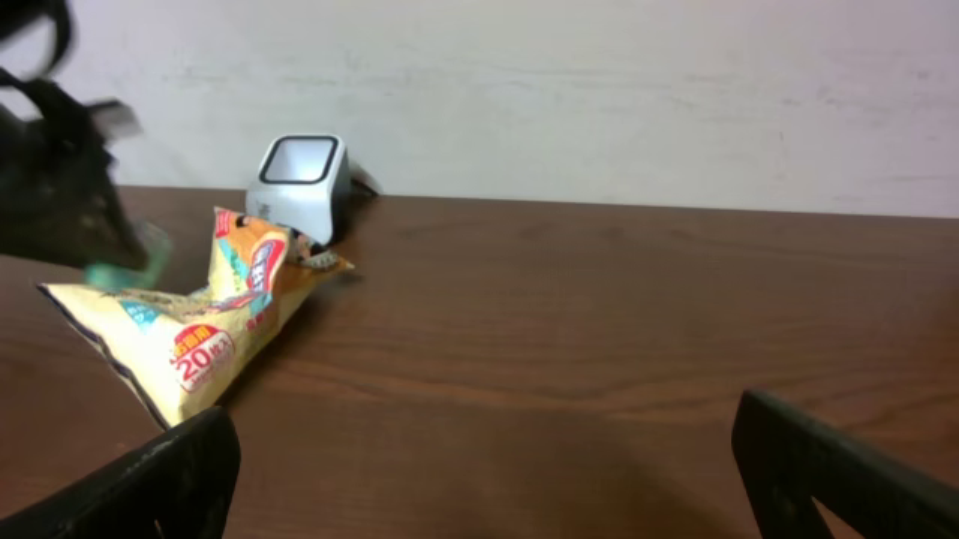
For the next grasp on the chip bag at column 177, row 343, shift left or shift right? Should be left.
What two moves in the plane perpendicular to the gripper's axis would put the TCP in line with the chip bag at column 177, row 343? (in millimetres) It's 181 millimetres left and 92 millimetres down.
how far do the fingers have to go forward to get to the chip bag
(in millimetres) Approx. 173 millimetres.
